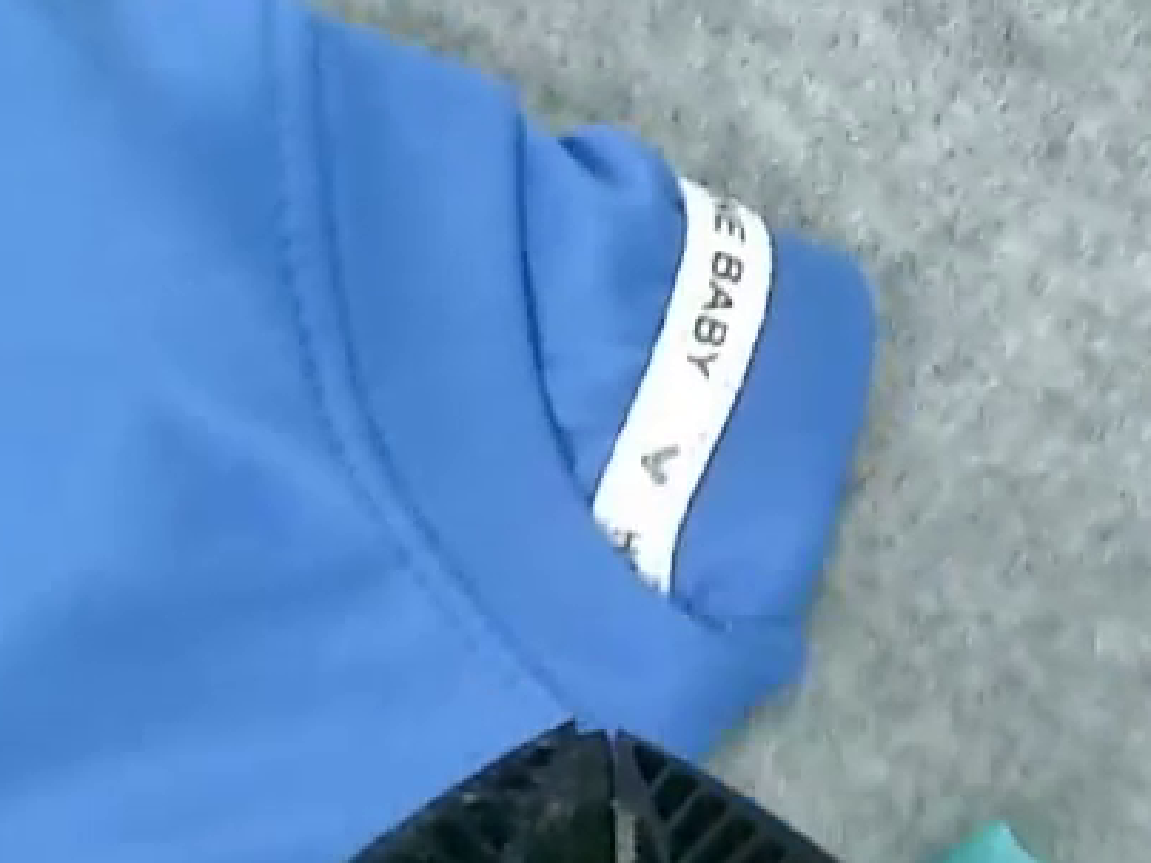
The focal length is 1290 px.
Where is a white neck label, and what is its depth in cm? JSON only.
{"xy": [685, 374], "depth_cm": 15.6}
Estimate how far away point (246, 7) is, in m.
0.134
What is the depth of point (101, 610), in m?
0.147
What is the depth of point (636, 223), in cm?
14.8
